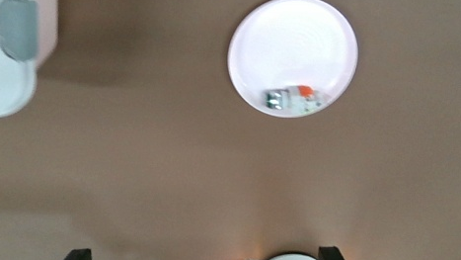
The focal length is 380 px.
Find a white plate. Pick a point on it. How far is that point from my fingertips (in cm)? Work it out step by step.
Where the fingertips would meet: pixel (205, 254), depth ≈ 16.4 cm
White plate: pixel (295, 40), depth ≈ 55.0 cm
Forward = object depth − fingertip depth = 55.0 − 16.4 = 38.6 cm
Right of the fingertips ≈ 10.4 cm
Down from the fingertips ≈ -16.8 cm
Distance = √(forward² + right² + down²) = √(38.6² + 10.4² + (-16.8)²) = 43.4 cm
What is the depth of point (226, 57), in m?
0.569
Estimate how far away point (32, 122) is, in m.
0.627
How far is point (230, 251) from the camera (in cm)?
76.8
